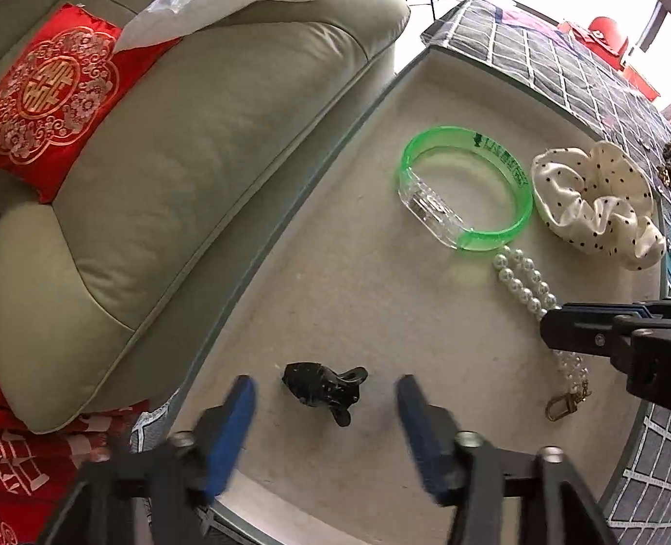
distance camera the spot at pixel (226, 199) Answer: Estimated at 0.351 m.
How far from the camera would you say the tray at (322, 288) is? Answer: Somewhere near 0.141 m.
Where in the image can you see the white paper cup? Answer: There isn't a white paper cup in this view.
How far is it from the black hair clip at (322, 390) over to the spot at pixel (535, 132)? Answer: approx 0.217 m
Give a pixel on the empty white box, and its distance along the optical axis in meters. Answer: I can't answer that: there isn't an empty white box in the photo.
